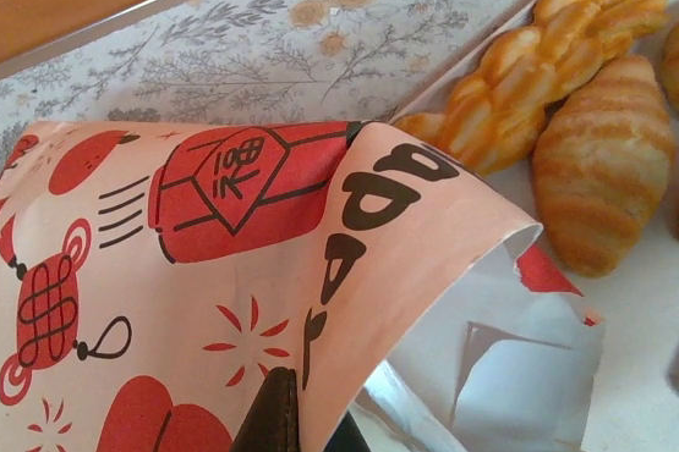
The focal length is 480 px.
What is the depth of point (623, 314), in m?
0.262
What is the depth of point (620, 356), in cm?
25.5
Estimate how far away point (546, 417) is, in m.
0.164
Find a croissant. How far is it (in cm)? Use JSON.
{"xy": [603, 152], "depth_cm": 25.4}
